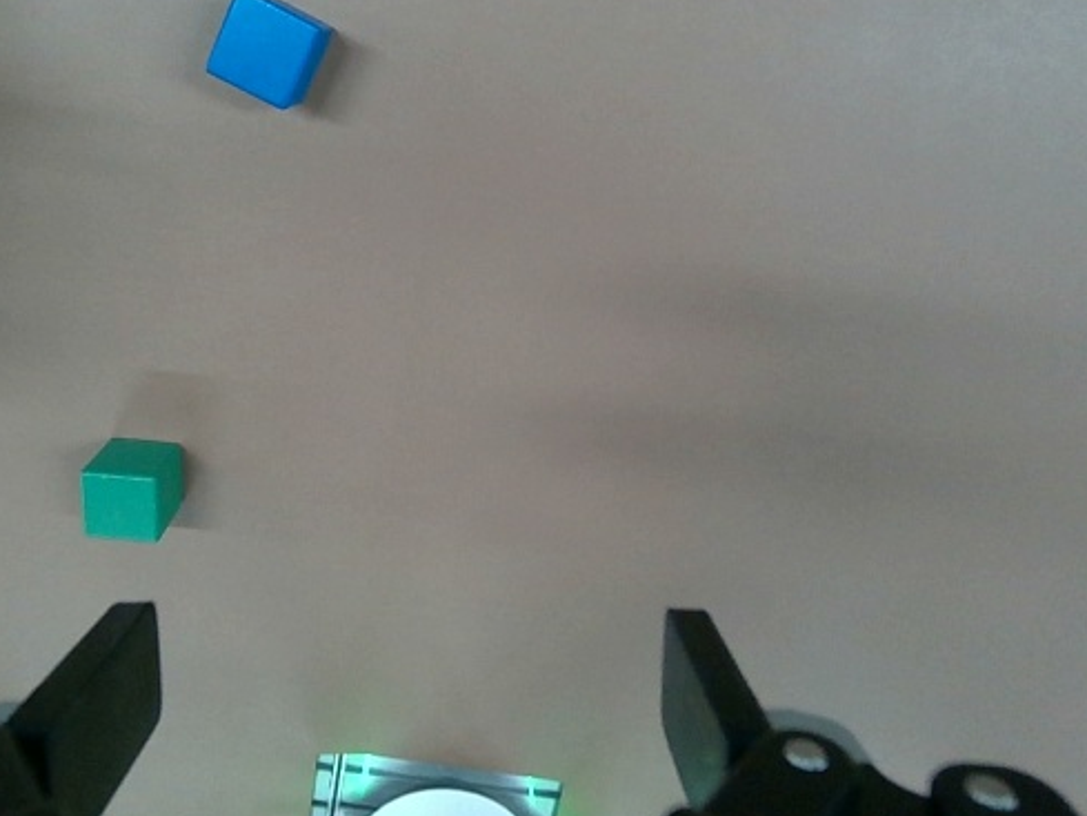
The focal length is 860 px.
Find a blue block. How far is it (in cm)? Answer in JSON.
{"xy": [272, 45], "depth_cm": 46.7}
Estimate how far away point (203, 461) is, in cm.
60.5
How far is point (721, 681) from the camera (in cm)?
12.2
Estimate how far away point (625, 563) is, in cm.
63.4
